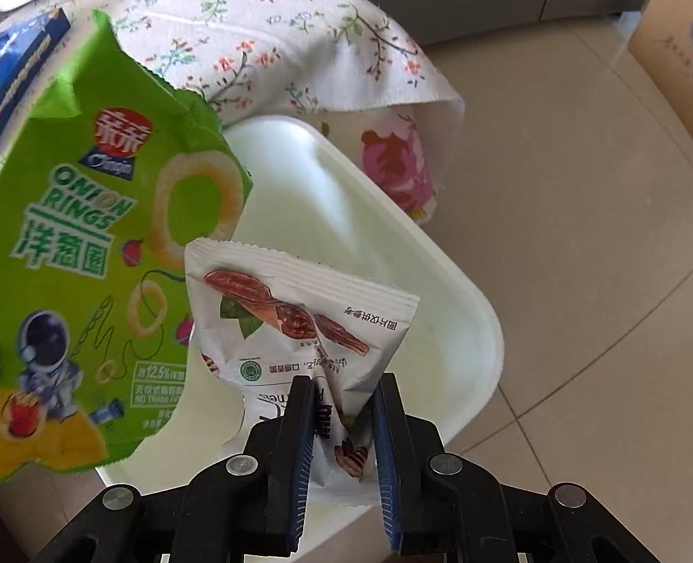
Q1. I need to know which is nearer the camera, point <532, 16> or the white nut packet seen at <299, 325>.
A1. Looks like the white nut packet seen at <299, 325>.

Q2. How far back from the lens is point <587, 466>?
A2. It's about 404 mm away.

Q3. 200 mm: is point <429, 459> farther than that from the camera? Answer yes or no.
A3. no

